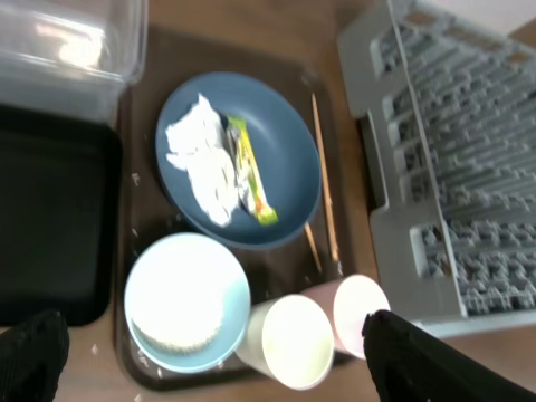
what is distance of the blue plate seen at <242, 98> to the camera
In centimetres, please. 43.9 cm
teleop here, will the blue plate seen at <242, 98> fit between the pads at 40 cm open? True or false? true
